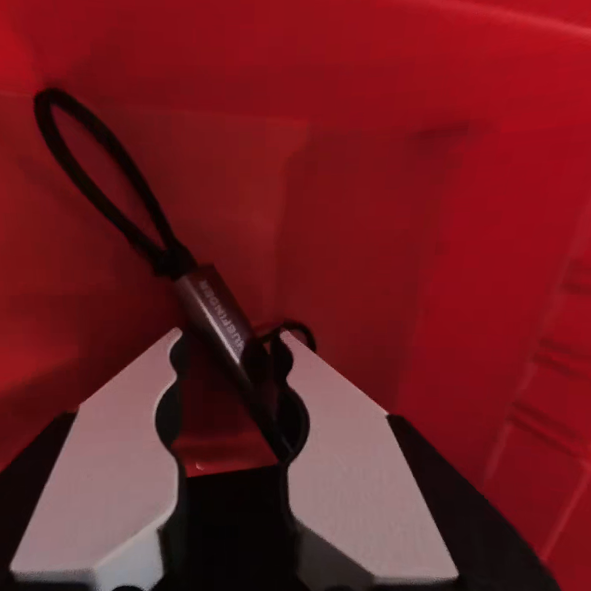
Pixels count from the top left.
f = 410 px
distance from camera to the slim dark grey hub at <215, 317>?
13.0 centimetres
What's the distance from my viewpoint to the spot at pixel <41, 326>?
13.0 centimetres
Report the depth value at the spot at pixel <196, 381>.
15.8 centimetres
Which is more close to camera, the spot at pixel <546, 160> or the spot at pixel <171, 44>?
The spot at pixel <171, 44>
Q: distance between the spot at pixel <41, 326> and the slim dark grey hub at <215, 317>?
6.1 centimetres
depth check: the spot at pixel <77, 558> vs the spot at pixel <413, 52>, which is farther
The spot at pixel <413, 52>
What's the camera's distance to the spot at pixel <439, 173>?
17.1 centimetres
